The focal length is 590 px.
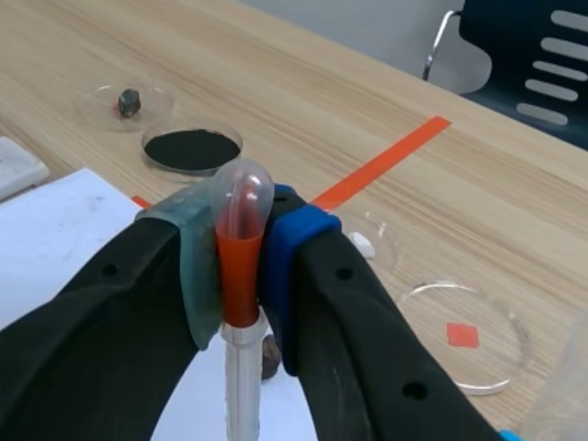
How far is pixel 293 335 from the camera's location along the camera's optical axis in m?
0.10

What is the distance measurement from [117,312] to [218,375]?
0.956 feet

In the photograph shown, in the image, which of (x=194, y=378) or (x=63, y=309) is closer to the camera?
(x=63, y=309)

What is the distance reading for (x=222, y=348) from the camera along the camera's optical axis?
0.38 metres

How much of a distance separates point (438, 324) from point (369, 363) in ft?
1.17

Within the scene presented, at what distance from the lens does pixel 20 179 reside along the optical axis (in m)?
0.46

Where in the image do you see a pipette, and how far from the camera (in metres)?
(242, 362), 0.124 metres

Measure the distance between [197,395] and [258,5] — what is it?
1138 mm

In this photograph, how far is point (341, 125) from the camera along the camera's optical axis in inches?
23.57

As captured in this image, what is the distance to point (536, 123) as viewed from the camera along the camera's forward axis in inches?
48.66

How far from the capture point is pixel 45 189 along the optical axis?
471mm

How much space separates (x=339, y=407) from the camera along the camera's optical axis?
7.8cm

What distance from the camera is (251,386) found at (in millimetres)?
131

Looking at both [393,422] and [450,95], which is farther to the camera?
[450,95]

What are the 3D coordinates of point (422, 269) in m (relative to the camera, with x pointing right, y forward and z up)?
(0.098, 0.452, -0.037)

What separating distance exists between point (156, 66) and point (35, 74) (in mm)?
127

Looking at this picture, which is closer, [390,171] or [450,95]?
[390,171]

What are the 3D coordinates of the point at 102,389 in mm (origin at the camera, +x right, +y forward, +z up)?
(-26, 80, -23)
